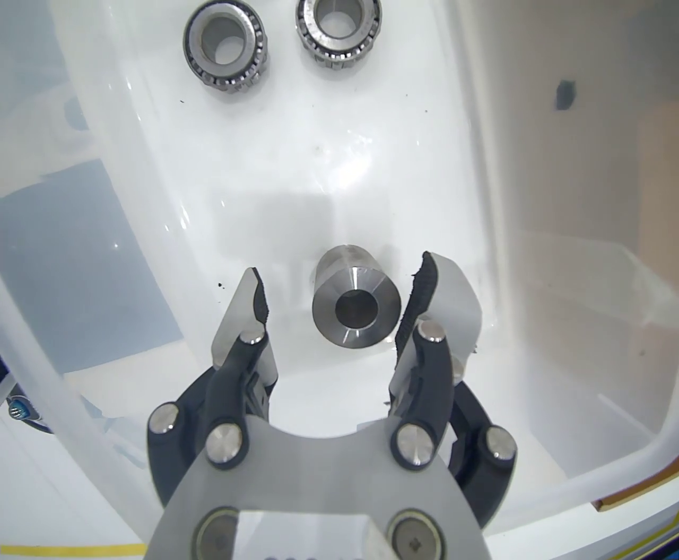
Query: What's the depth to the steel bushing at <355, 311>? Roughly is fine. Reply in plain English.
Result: Seen from the camera, the steel bushing at <355, 311> lies at a depth of 106 mm.
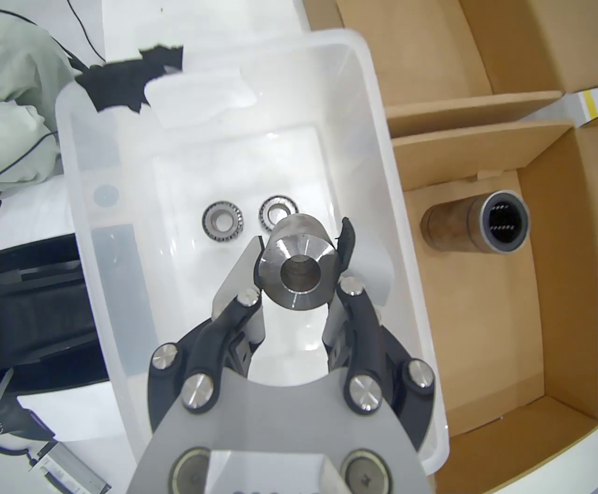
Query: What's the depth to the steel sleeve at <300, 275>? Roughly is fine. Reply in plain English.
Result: Seen from the camera, the steel sleeve at <300, 275> lies at a depth of 107 mm.
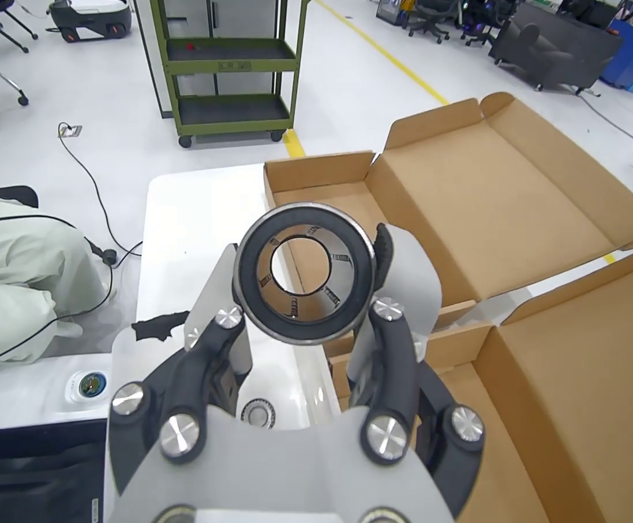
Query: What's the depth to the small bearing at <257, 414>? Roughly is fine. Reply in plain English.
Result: Seen from the camera, the small bearing at <257, 414> lies at a depth of 307 mm.
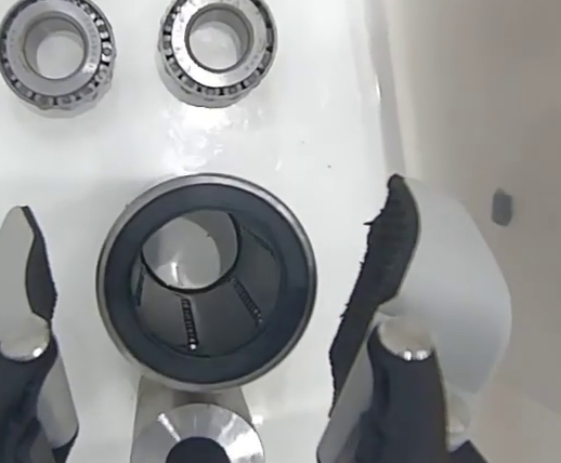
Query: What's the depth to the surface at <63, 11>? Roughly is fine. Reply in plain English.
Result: Seen from the camera, the surface at <63, 11> lies at a depth of 151 mm.
